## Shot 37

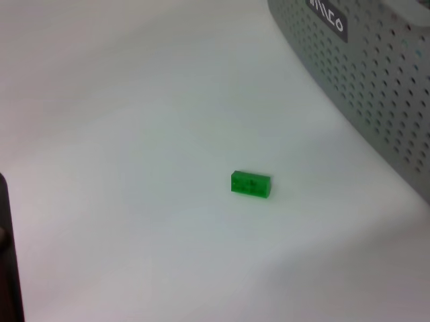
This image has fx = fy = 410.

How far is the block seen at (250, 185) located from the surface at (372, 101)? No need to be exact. 11cm
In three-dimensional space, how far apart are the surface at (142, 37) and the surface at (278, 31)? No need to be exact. 16cm
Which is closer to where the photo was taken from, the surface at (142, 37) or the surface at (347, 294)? the surface at (347, 294)
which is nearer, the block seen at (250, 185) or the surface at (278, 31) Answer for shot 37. the block seen at (250, 185)
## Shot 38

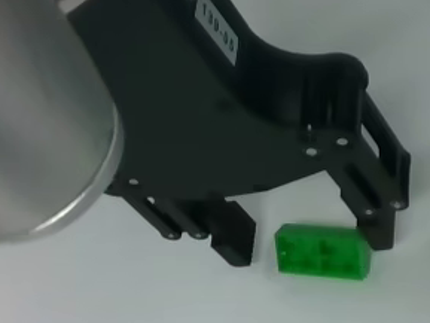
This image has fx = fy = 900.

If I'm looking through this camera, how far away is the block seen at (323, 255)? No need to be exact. 31cm
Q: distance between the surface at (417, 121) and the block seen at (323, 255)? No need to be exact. 7cm
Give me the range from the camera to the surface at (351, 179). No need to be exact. 26cm
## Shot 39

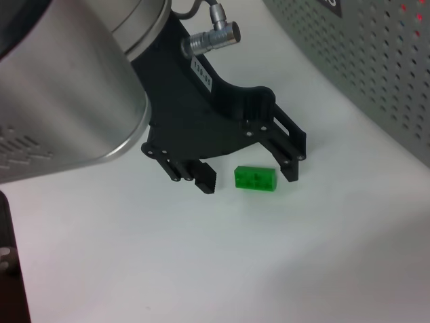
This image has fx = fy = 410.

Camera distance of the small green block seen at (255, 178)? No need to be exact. 32cm
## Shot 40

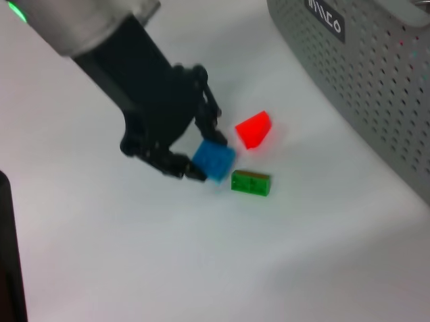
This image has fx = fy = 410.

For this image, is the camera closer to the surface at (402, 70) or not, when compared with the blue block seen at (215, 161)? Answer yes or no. yes
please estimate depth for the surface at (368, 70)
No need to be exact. 27cm
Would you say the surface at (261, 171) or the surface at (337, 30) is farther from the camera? the surface at (261, 171)
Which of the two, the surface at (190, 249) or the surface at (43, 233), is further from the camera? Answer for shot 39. the surface at (43, 233)
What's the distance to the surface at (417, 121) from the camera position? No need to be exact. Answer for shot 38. 34cm
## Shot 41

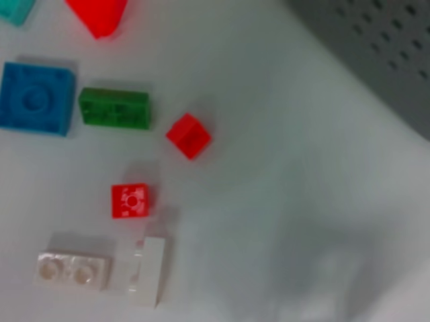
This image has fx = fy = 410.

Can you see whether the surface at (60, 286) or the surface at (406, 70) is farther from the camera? the surface at (60, 286)
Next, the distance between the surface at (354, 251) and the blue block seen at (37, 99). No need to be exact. 17cm
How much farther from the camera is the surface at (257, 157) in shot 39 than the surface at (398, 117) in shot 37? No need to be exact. 8cm
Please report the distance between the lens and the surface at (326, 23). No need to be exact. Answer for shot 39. 29cm
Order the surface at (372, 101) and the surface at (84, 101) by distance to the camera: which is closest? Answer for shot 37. the surface at (372, 101)
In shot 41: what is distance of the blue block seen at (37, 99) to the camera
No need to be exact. 20cm
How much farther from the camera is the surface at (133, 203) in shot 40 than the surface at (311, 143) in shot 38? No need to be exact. 13cm
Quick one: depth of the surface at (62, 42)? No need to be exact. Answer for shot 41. 21cm
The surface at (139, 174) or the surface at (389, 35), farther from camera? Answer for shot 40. the surface at (139, 174)
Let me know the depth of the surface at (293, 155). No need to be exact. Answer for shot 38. 24cm
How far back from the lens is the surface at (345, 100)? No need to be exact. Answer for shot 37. 33cm
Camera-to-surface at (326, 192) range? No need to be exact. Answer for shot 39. 31cm
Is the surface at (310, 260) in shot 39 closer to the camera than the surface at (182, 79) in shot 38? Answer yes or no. no
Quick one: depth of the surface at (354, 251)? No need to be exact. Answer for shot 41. 20cm
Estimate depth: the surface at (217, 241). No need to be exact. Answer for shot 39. 32cm
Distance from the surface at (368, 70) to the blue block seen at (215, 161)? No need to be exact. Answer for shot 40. 14cm
